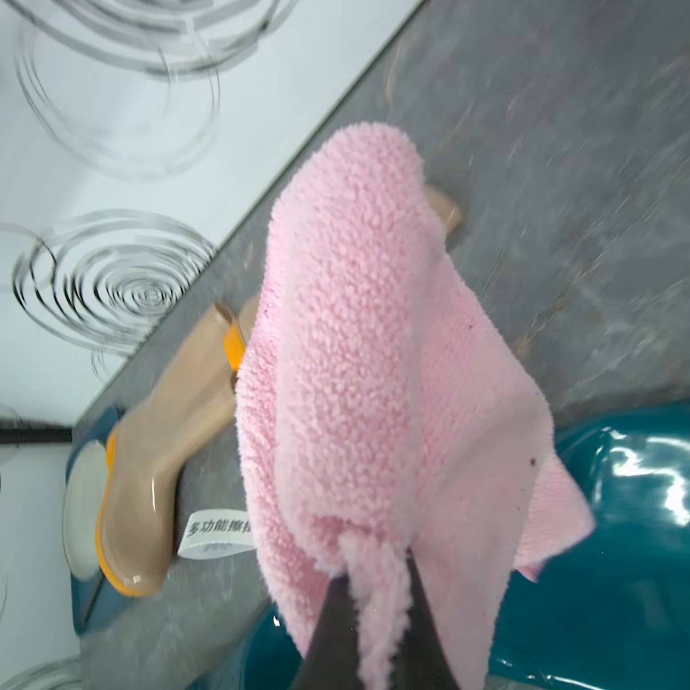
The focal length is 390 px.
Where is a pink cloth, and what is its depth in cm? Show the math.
Location: (356, 343)
Endpoints: (272, 219), (487, 659)
Size in the image = √((487 - 272)² + (659 - 219)²) = 490 px
Real size ≈ 10.9 cm
Distance = focal length · real size / size in the image = 390 · 10.9 / 490 = 8.7 cm
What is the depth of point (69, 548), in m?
0.68
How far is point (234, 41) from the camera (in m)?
0.43
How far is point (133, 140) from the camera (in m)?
0.47
